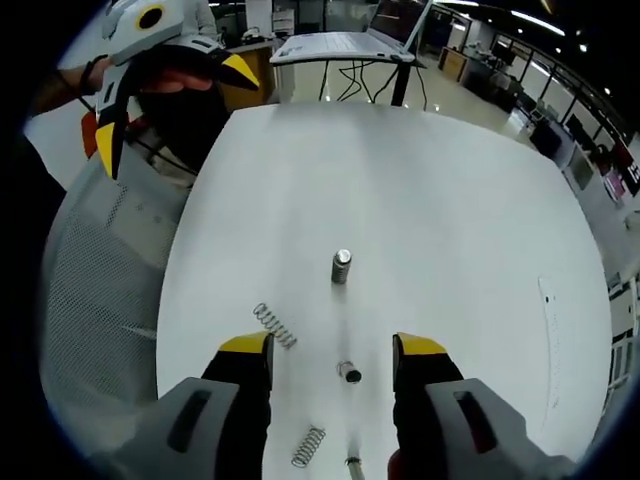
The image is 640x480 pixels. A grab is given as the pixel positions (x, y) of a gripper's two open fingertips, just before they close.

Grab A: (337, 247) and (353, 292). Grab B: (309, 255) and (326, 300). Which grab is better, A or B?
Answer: A

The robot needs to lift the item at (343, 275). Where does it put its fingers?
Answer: [[320, 266], [359, 274]]

